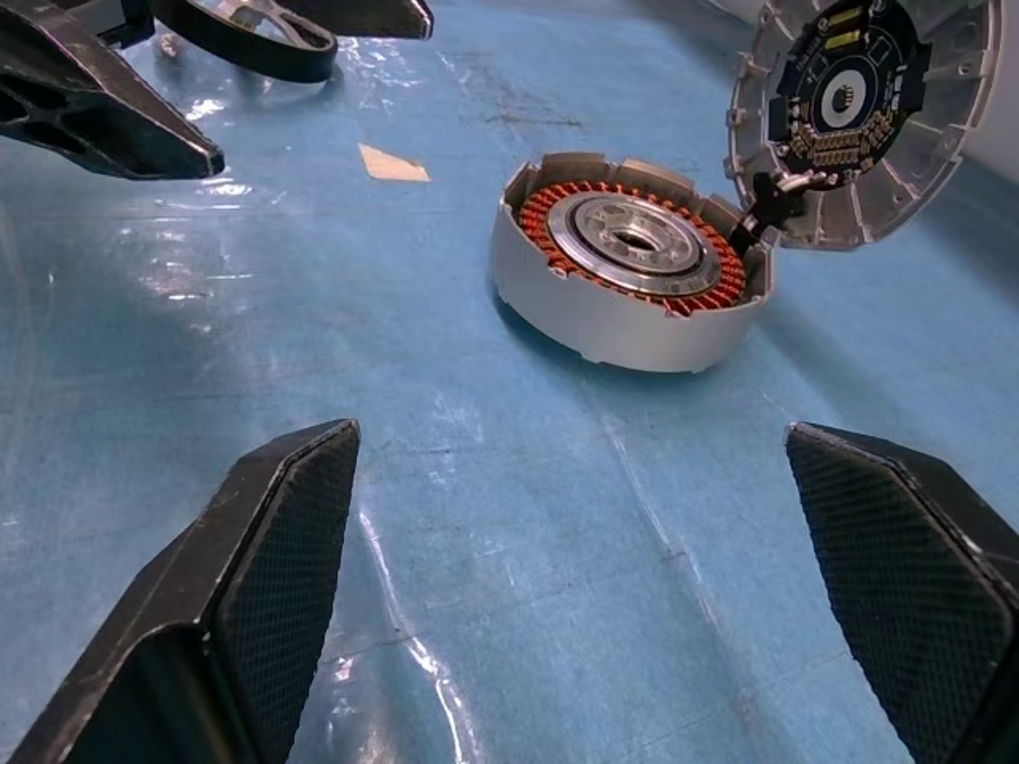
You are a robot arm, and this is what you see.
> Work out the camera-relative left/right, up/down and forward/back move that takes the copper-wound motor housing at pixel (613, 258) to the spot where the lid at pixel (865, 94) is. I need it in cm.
7.6 cm to the right; 4.8 cm up; 1.7 cm back
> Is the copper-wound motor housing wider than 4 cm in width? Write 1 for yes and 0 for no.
1
